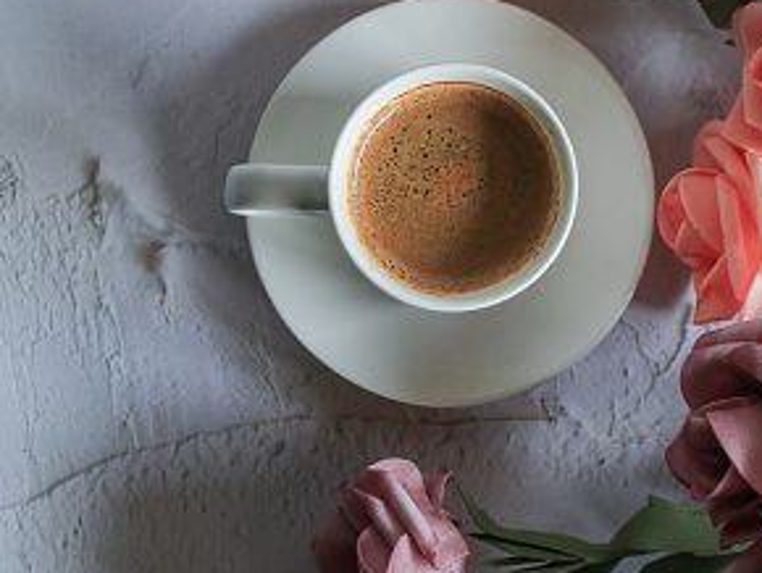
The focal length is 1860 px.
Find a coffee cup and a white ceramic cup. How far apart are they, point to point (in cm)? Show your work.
Coffee cup: pixel (437, 187), depth ≈ 65.3 cm
White ceramic cup: pixel (337, 185), depth ≈ 61.4 cm
Offset in the image plane ≈ 3.3 cm
Depth offset = 65.3 − 61.4 = 3.9 cm
Total distance = √(offset in the image plane² + depth offset²) = √(3.3² + 3.9²) = 5.1 cm
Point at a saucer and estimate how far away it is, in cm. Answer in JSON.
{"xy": [490, 332], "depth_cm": 64.6}
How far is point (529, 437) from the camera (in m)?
0.671
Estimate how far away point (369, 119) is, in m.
0.633
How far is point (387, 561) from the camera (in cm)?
60.0
